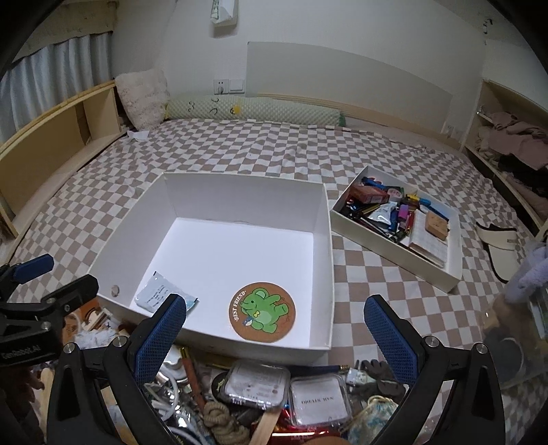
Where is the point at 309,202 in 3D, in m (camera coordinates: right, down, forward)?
(0.058, -0.059, 0.364)

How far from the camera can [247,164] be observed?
58.1 centimetres

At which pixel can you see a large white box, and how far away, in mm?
(327,240), 264 mm

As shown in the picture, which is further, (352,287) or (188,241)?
(188,241)

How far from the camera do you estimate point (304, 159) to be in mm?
633

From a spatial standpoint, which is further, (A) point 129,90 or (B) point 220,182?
(A) point 129,90

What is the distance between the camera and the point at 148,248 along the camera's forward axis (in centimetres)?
34.0

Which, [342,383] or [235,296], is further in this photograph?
[235,296]

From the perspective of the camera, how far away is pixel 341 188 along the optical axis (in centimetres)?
53.1

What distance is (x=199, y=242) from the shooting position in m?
0.387

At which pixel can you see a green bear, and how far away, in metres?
(262, 312), 0.293 metres

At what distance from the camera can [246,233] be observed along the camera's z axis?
1.333 feet

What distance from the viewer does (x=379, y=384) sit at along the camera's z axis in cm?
18.8

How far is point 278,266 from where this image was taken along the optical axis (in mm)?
359

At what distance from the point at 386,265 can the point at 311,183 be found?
0.714 ft

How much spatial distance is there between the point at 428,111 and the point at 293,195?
1.159 metres

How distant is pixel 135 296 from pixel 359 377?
14.63 inches

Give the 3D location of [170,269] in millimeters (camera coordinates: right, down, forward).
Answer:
(-188, 61, 340)

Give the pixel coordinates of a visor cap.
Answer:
(500, 246)

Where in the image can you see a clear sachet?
[154, 296]

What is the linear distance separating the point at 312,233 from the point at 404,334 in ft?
1.145
